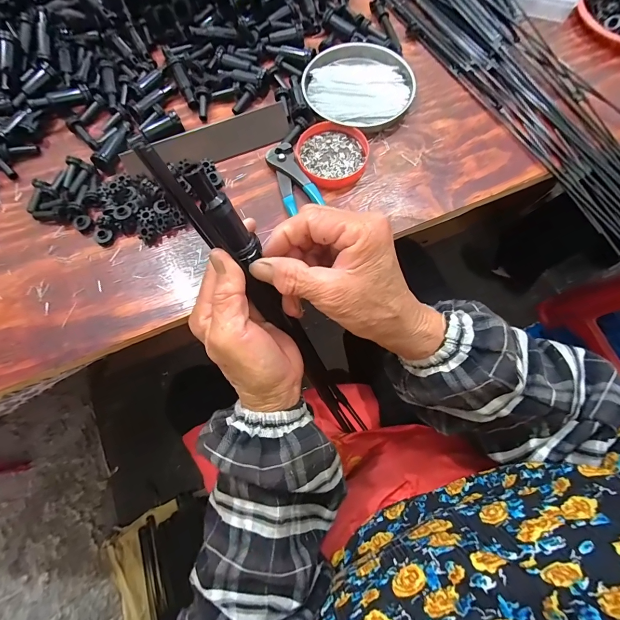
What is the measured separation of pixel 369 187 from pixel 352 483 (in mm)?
328

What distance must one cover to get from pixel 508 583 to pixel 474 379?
11.1 cm

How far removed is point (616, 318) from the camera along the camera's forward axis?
1072 mm

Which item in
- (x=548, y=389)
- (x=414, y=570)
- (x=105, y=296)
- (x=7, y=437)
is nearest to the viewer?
(x=414, y=570)

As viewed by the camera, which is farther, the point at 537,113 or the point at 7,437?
the point at 7,437

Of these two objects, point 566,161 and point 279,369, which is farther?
point 566,161

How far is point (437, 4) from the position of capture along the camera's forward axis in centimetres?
46.8

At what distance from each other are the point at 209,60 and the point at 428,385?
1.546 ft

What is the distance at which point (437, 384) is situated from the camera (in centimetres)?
25.1

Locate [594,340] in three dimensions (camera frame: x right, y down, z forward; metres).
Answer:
(0.787, 0.085, 0.947)

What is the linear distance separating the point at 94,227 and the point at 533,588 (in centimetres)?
46.4

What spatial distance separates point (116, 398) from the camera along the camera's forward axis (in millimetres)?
1126

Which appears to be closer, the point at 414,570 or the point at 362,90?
the point at 414,570

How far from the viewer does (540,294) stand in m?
1.21

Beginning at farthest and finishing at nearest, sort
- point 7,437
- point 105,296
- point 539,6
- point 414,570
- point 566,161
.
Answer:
point 7,437 > point 539,6 > point 566,161 > point 105,296 > point 414,570

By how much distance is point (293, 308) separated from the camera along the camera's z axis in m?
0.27

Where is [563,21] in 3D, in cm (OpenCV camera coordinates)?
(34.3, -39.0, 46.3)

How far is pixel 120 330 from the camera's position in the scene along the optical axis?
0.34 m

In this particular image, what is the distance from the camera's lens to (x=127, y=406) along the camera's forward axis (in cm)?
115.0

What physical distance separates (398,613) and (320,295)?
7.29 inches

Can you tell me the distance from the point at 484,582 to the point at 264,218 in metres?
0.34

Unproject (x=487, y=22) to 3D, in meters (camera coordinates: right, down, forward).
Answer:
(0.233, -0.377, 0.449)

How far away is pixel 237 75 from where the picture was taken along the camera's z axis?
0.43 meters
